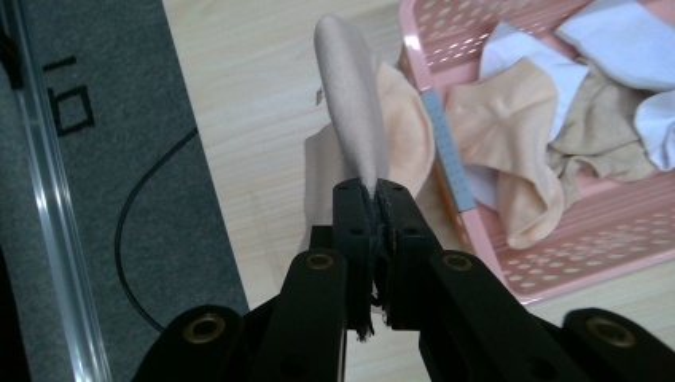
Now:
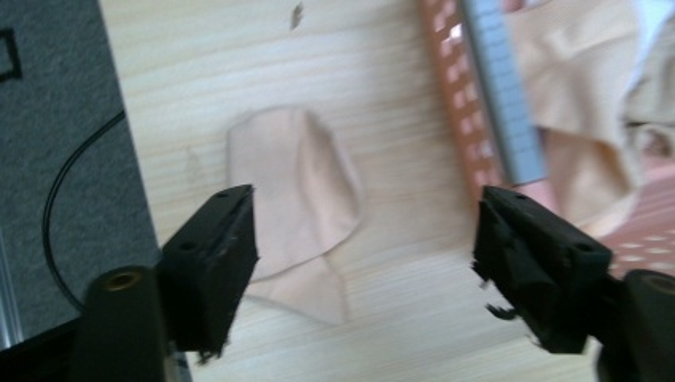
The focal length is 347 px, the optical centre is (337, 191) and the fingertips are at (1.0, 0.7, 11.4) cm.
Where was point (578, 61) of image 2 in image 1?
[512, 120]
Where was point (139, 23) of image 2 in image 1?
[215, 110]
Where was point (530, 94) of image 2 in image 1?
[482, 143]
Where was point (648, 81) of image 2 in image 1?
[574, 125]
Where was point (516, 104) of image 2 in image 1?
[448, 155]
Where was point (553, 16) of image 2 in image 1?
[495, 88]
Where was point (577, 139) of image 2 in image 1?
[512, 175]
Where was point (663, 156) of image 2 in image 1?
[594, 177]
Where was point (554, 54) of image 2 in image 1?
[497, 115]
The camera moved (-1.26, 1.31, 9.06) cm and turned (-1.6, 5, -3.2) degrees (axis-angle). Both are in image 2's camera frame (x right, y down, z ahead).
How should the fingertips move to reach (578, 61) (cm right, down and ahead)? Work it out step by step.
In image 1: (512, 120)
Lens distortion: small
With the camera's turn undone = (512, 120) rotated by (1.6, -5, 3.2) degrees = (480, 122)
Disparity in x = 480 - 578 = -98 px
Pixels from centre = 480 - 337 = 143 px
Depth = (focal length * move right - pixels from centre * move ahead) / disparity = (347 * (-1.26) - 143 * 9.06) / (-98) = (-437.22 - 1295.58) / (-98) = -1732.8 / (-98) = 17.7 cm
Right of the camera: about 12.4 cm
Down from the camera: about -6.8 cm
From the fingertips = (right, down, depth) - fingertips = (12.4, -6.8, 17.7) - (1.0, 0.7, 11.4) = (11.4, -7.5, 6.3) cm
Between the fingers? no
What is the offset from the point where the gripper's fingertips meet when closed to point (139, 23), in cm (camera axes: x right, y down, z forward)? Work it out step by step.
In image 1: (215, 110)
Lens distortion: small
With the camera's turn undone = (215, 110) rotated by (1.6, -5, 3.2) degrees = (184, 89)
Disparity in y = 89 - 23 = 66 px
Pixels from centre = 89 - 191 = -102 px
Depth = (focal length * move down - pixels from centre * move ahead) / disparity = (347 * 1.31 - (-102) * 9.06) / 66 = (454.57 - (-924.12)) / 66 = 1378.69 / 66 = 20.9 cm
Right of the camera: about -12.1 cm
Down from the camera: about -10.3 cm
From the fingertips = (right, down, depth) - fingertips = (-12.1, -10.3, 20.9) - (1.0, 0.7, 11.4) = (-13.1, -11.0, 9.5) cm
Between the fingers? no
